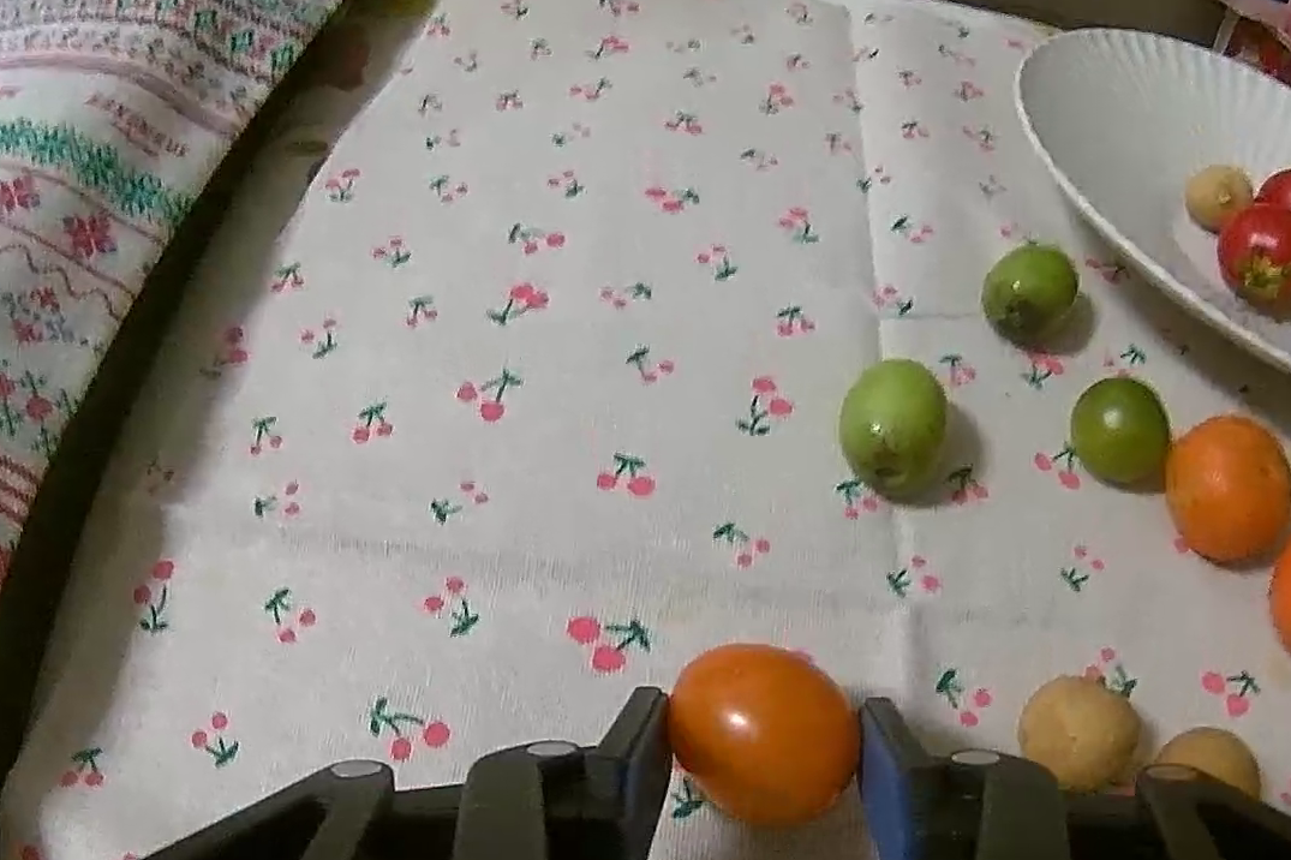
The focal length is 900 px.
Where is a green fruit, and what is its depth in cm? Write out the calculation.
Position in the image: (892, 426)
Edge pixels: (877, 489), (907, 359)
Size in pixels = sqrt((907 - 877)**2 + (489 - 359)**2) = 133 px
True size ~ 3.2 cm
Distance from the camera = focal length * true size / size in pixels = 900 * 3.2 / 133 = 21.7 cm
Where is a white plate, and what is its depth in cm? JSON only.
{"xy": [1125, 112], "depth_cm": 30.3}
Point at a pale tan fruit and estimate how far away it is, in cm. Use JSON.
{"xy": [1079, 729], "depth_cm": 16.8}
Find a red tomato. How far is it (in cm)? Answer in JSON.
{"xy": [1266, 252], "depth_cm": 25.6}
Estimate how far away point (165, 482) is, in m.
0.192
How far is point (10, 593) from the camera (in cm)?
15.0
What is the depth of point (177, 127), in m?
0.217
